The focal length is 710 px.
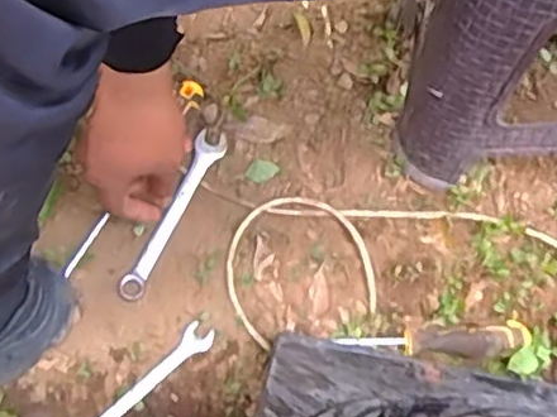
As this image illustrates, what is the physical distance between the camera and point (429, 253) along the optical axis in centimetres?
63.5

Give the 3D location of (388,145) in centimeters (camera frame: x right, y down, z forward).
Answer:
(10.2, -5.9, 67.2)

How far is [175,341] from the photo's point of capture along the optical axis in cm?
61.3

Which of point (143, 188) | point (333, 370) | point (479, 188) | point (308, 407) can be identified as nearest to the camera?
point (308, 407)

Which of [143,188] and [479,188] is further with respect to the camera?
[479,188]

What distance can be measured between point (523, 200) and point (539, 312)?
0.102 metres

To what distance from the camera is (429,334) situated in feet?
1.956

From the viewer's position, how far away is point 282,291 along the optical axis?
632mm

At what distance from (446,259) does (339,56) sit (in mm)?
227

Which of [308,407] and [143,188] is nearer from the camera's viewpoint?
[308,407]

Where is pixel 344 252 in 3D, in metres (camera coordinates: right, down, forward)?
(0.059, 0.039, 0.644)

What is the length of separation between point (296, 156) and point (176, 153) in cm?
15.2

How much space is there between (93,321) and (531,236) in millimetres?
388

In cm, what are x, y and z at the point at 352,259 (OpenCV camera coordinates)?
(6.5, 4.5, 64.0)

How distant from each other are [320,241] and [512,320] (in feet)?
0.565

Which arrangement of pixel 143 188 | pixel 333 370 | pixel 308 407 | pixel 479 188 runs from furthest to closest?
pixel 479 188
pixel 143 188
pixel 333 370
pixel 308 407

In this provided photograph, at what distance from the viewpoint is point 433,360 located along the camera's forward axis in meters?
0.587

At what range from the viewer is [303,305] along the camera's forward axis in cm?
62.8

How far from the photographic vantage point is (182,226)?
64.9cm

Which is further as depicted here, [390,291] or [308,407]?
[390,291]

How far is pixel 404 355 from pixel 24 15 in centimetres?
43.7

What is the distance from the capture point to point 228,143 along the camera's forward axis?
67.3cm

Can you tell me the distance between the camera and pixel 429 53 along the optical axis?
550 mm
